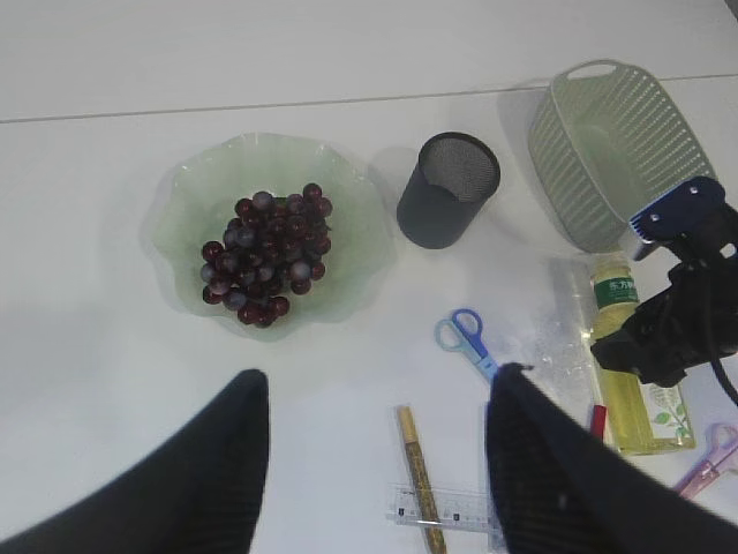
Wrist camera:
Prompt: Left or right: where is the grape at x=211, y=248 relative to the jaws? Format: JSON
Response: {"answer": "left"}

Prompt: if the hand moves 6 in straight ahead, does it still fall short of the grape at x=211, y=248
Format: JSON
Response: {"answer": true}

